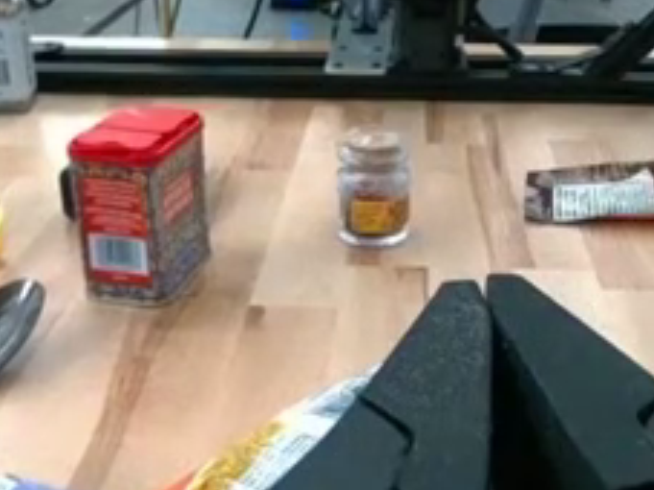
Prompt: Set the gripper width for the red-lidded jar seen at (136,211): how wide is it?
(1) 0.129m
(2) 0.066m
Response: 2

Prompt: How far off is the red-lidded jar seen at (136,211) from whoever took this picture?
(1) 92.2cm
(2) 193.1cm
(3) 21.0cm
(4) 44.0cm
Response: 4

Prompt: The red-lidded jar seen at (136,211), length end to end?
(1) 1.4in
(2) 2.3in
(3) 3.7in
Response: 3

